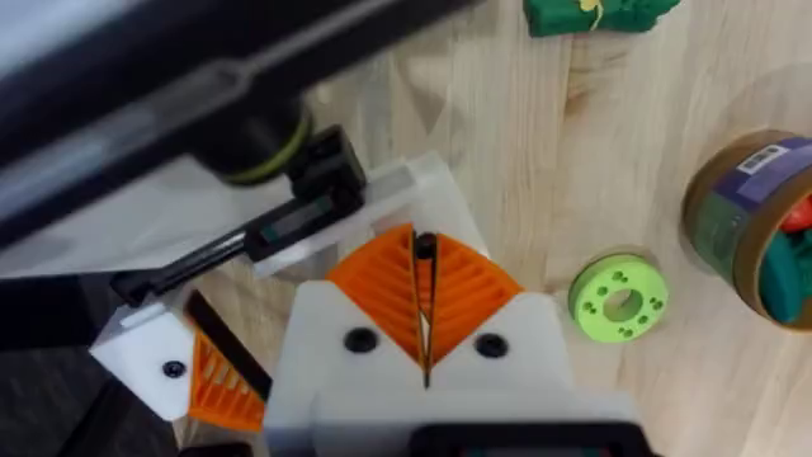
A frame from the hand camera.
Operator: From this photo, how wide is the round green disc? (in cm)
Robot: 8.4 cm
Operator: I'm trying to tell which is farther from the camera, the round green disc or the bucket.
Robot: the round green disc
